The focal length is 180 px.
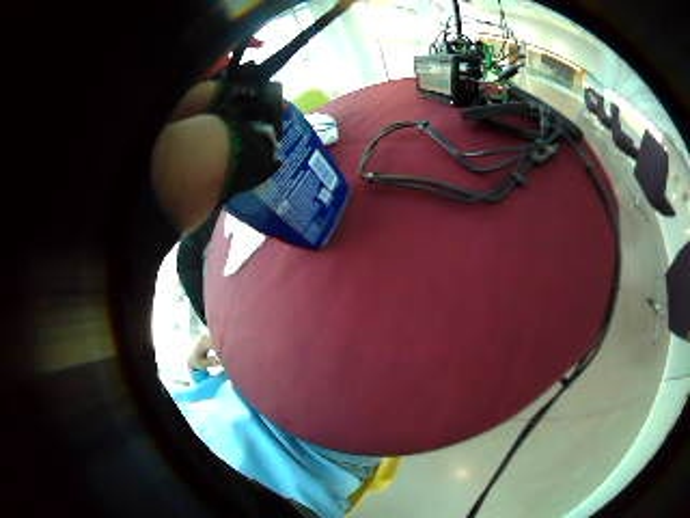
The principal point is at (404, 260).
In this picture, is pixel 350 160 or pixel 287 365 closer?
pixel 287 365

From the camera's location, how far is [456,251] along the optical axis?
133mm

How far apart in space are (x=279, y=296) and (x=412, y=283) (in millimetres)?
135

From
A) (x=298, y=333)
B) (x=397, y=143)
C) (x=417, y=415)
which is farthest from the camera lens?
(x=397, y=143)

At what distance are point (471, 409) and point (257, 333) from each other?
21.1cm

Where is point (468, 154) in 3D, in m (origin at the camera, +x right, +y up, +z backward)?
(0.071, 0.118, -0.163)

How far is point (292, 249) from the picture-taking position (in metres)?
0.166

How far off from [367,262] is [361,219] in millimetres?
46

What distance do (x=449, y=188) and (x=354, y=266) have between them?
10.6cm

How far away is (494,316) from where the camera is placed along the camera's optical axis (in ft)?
0.363

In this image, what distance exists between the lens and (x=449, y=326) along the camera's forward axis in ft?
0.373

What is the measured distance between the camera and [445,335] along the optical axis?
0.112 m

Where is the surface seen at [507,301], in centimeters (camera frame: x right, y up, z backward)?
(7.5, -2.9, -11.3)

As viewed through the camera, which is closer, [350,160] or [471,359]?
[471,359]

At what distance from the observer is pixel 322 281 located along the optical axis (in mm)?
143

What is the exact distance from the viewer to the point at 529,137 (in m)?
0.167

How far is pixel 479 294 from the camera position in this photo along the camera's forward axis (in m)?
0.118

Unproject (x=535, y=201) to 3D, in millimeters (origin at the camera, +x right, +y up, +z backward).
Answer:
(131, 59, -138)

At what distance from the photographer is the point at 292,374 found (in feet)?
0.377

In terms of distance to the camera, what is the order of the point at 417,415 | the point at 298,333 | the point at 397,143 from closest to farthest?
the point at 417,415 < the point at 298,333 < the point at 397,143

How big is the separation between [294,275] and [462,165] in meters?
0.207

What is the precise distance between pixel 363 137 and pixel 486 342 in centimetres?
30.3
